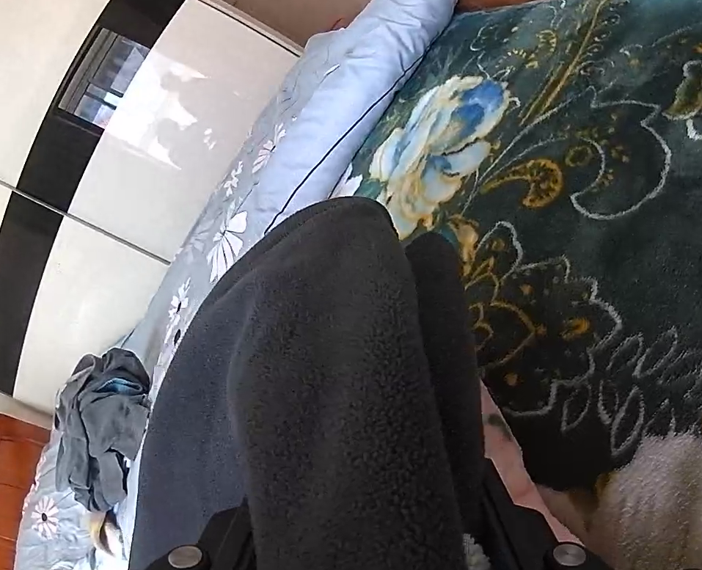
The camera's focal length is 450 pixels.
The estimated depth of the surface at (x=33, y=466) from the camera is 149 centimeters.
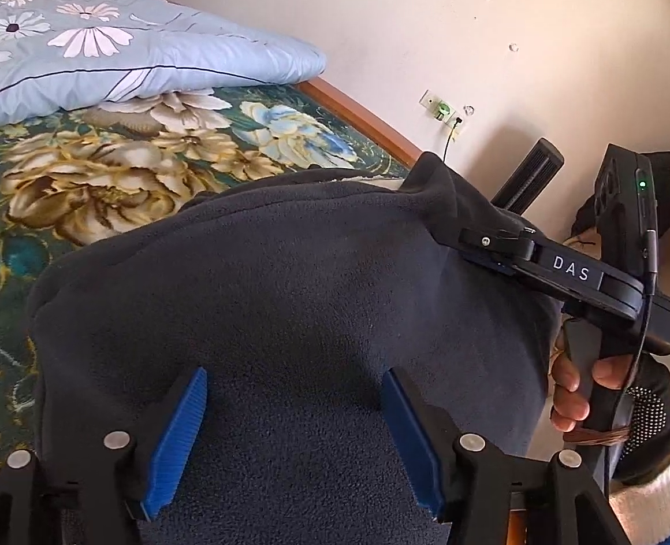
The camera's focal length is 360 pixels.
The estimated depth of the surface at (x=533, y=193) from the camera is 128 centimeters.
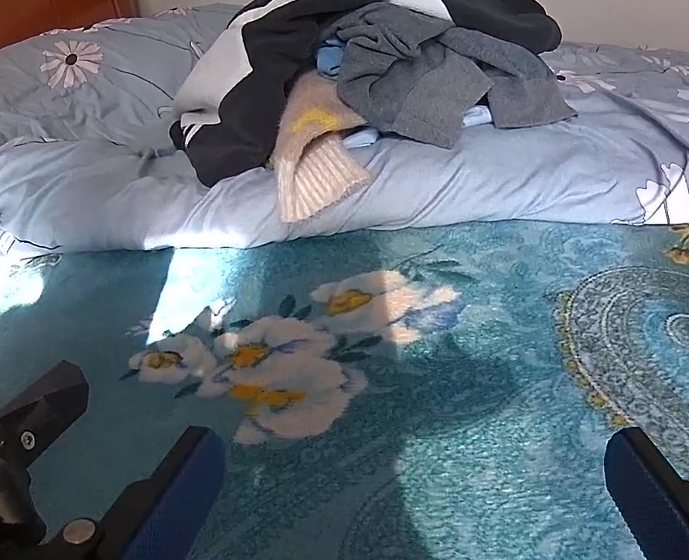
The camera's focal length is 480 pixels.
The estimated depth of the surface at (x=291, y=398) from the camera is 26 centimeters.
